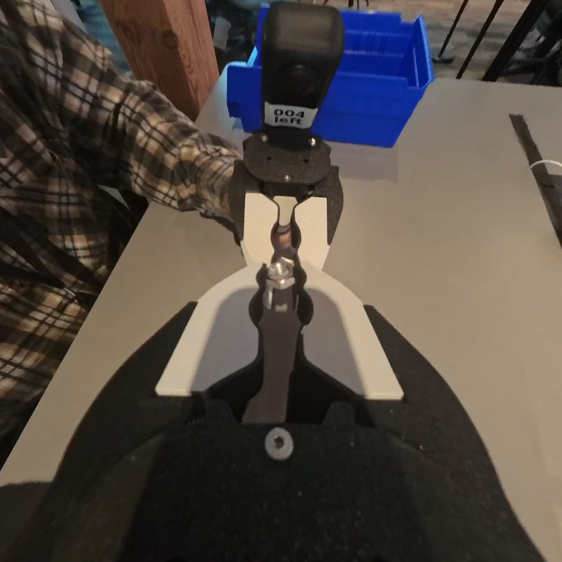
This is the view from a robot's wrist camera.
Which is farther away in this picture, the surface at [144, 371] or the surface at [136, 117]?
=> surface at [136, 117]
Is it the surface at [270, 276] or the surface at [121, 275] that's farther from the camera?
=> surface at [121, 275]
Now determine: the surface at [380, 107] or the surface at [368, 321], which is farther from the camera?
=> surface at [380, 107]
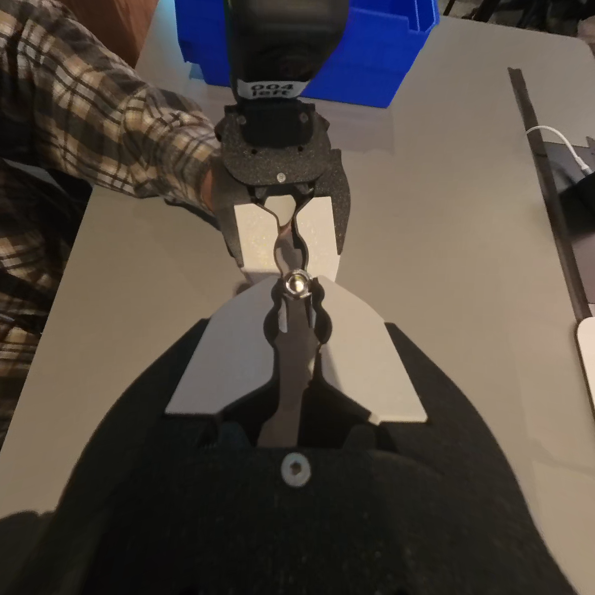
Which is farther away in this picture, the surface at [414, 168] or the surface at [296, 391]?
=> surface at [414, 168]
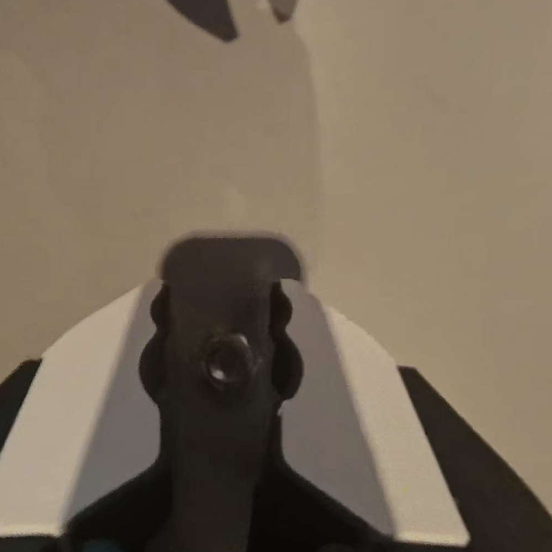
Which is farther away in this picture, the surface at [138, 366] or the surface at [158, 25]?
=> surface at [158, 25]
